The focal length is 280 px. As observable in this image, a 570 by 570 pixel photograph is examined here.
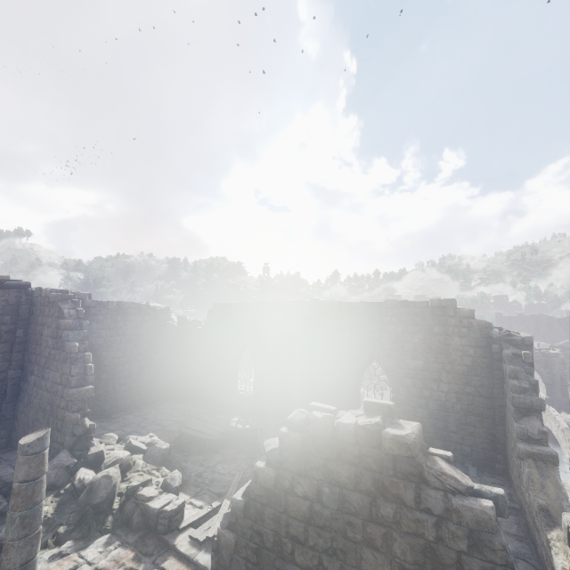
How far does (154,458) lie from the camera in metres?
10.5

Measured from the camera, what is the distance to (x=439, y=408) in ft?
42.0

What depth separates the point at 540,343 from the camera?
49938mm

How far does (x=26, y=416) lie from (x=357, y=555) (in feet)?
45.9

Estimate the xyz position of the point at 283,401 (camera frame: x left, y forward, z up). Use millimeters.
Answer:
(79, 16828, -6863)

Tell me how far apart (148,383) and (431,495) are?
60.3 feet

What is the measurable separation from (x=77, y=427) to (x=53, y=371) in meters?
2.56

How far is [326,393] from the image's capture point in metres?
15.6

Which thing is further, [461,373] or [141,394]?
[141,394]

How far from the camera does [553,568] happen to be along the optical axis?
591 cm

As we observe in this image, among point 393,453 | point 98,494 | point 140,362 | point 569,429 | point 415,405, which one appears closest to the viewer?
point 393,453

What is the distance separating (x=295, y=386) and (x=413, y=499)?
11.5 m

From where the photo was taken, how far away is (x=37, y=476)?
580 cm

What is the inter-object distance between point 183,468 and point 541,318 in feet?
303

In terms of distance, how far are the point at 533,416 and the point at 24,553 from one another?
1330 cm

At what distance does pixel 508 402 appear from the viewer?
10.3 meters

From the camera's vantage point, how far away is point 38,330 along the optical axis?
12523mm

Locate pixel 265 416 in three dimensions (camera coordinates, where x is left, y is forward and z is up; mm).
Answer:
(1150, 17109, -7886)

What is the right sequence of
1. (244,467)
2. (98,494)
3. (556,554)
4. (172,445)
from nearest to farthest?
(556,554)
(98,494)
(244,467)
(172,445)

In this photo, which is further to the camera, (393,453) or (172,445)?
(172,445)

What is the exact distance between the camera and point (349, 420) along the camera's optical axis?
5367mm

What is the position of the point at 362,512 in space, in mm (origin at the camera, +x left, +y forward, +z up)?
(-1365, 5051, -4033)

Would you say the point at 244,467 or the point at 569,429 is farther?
the point at 569,429
